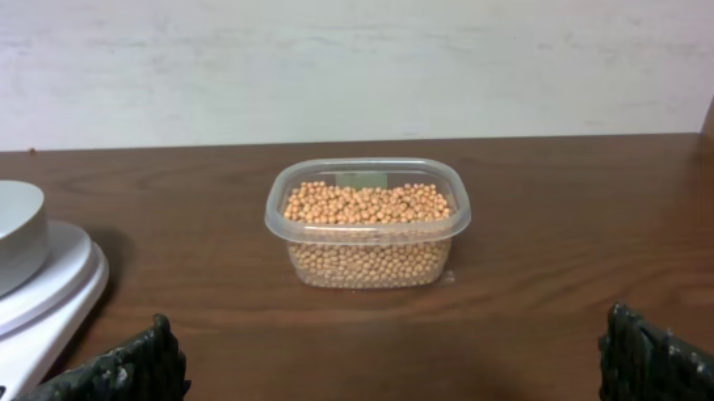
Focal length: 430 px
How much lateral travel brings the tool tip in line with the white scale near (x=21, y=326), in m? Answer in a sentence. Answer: My estimate is 0.245m to the left.
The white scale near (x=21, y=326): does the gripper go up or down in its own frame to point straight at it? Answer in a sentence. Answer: It's down.
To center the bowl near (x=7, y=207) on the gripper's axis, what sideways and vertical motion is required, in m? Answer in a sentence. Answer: You'd move 0.295m to the left and 0.066m down.
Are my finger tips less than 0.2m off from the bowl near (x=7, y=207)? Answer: no
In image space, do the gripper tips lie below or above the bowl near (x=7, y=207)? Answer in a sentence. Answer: The gripper tips appear below the bowl near (x=7, y=207) in the image.
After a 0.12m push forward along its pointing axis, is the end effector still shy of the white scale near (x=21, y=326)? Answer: yes
